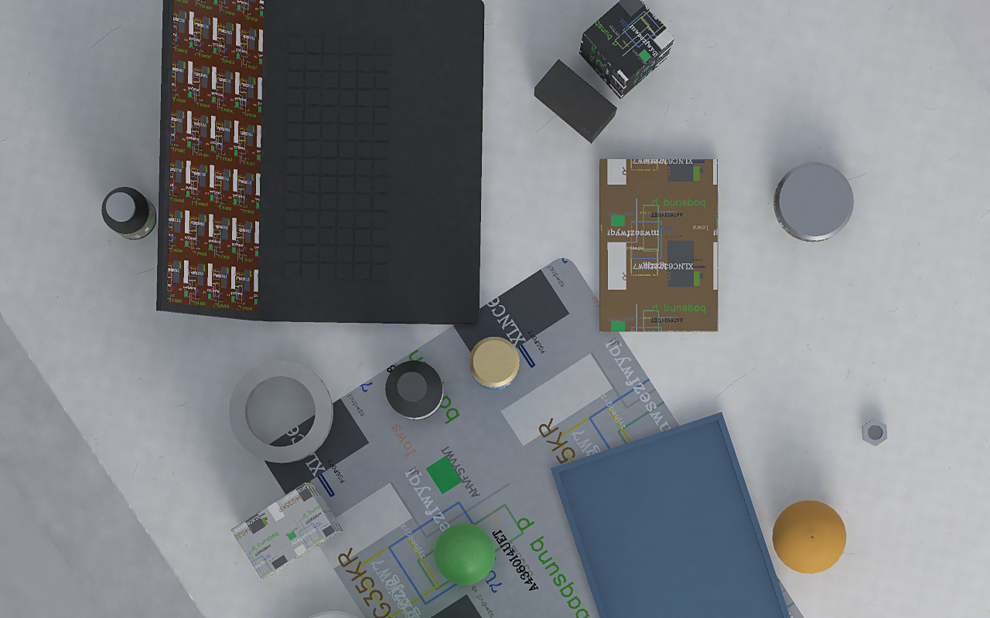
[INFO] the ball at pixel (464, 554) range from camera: 4.0 m
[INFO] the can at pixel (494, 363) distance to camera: 4.0 m
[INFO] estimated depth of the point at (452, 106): 4.1 m
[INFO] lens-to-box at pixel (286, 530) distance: 3.9 m
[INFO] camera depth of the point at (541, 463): 4.1 m
